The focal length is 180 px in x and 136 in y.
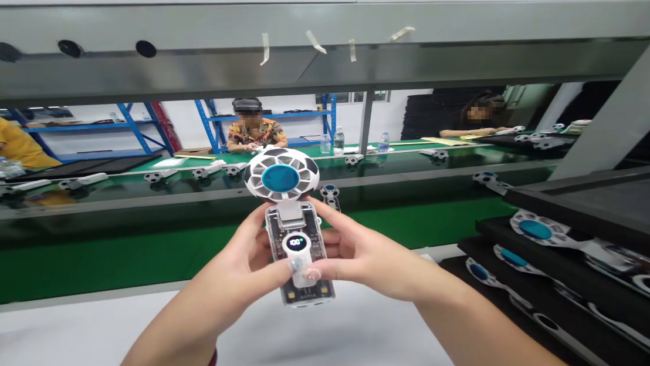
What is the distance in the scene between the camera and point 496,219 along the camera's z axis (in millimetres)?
288

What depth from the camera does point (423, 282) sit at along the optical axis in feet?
0.510

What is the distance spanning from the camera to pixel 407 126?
3986 mm

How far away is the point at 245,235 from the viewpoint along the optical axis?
0.494 ft

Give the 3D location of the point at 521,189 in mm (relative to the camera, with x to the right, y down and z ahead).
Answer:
(224, 8, 241)

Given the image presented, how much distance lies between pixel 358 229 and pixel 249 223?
0.098 meters

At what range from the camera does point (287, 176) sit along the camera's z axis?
0.139 metres

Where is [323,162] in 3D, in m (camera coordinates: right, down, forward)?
(-0.021, -0.200, 1.358)

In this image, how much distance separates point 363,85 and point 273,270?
3.765ft

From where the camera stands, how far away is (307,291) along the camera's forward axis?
166 millimetres

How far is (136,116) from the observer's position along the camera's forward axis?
276.9 cm

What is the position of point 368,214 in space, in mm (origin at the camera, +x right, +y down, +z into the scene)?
(119, 117, 551)

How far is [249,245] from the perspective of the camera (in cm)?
14.8

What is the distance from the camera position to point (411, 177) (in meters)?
0.831
